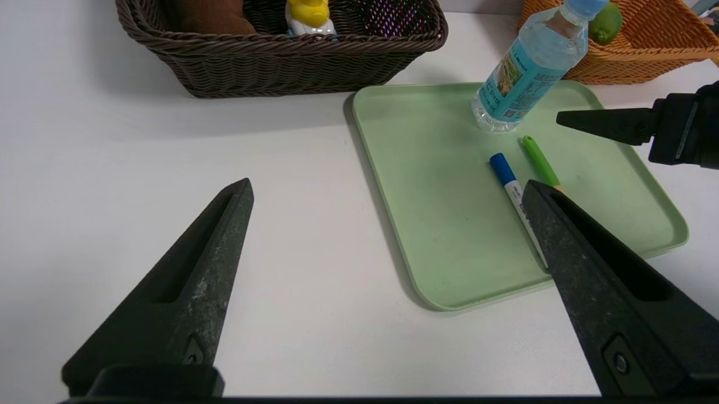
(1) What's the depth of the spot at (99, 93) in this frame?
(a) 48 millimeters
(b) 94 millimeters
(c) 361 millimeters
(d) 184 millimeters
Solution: (c) 361 millimeters
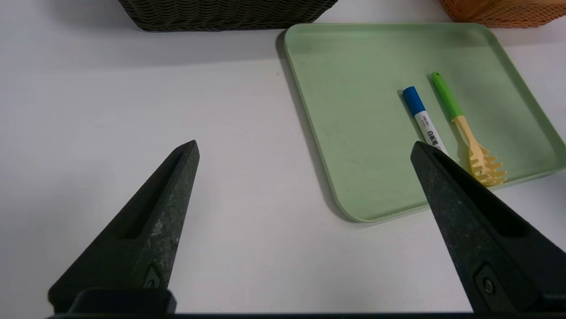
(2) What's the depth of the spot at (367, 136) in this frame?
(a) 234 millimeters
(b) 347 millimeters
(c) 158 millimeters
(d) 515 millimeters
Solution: (b) 347 millimeters
